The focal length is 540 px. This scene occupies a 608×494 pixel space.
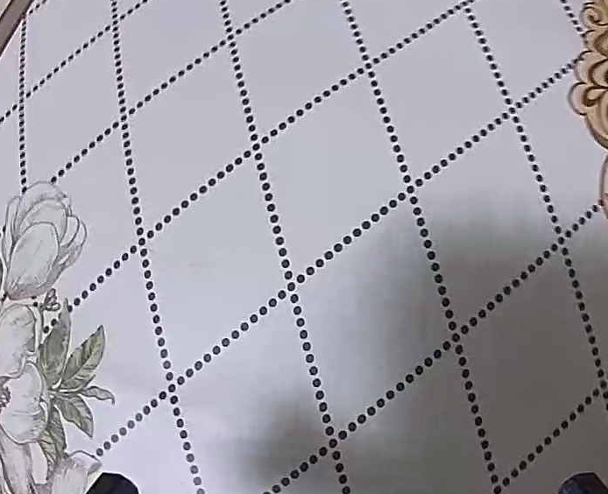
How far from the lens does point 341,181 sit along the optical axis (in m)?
0.225

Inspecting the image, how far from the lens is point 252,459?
0.199 m

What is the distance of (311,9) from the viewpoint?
0.821ft

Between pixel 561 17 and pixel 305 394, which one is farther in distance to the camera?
pixel 561 17

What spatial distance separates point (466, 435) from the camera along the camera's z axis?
195 millimetres

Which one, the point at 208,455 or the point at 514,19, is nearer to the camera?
the point at 208,455

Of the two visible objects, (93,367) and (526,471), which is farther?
(93,367)

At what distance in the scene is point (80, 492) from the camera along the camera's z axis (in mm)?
200

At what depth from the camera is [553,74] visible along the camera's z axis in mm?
233

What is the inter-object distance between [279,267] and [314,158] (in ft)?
0.163

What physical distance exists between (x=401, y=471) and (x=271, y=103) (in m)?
0.167

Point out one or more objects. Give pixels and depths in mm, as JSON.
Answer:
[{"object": "checked tablecloth", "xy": [299, 122], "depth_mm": 234}]

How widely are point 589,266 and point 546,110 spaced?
2.98 inches

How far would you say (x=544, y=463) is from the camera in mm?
188

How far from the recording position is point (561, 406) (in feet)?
0.637

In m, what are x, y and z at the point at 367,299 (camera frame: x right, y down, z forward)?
(0.025, 0.021, 0.212)

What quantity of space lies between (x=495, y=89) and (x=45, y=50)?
235mm

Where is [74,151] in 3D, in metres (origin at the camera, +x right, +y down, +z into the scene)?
(-0.110, -0.049, 0.241)
